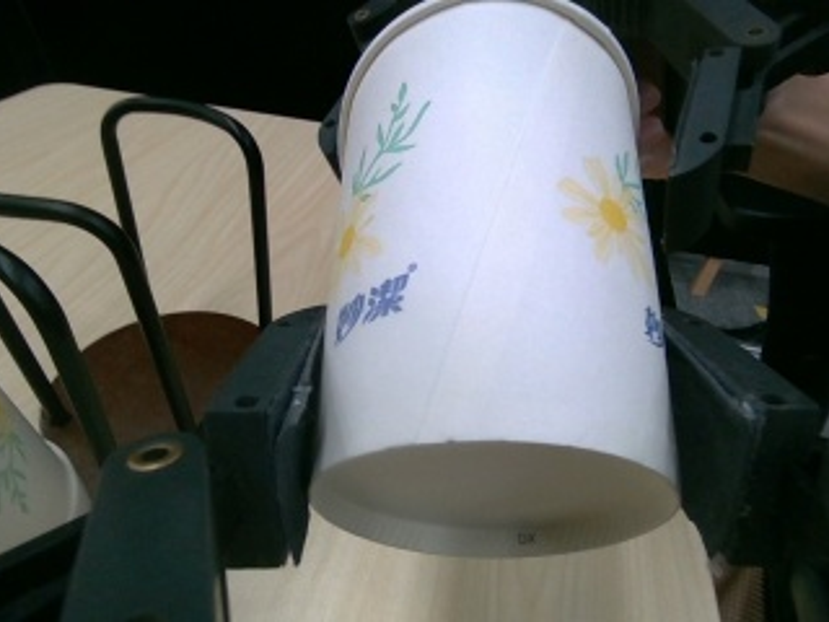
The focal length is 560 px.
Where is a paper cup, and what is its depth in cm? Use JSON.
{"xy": [496, 444], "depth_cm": 5.8}
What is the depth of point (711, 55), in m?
0.121
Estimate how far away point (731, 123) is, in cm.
11.5
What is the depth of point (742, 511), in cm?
6.6
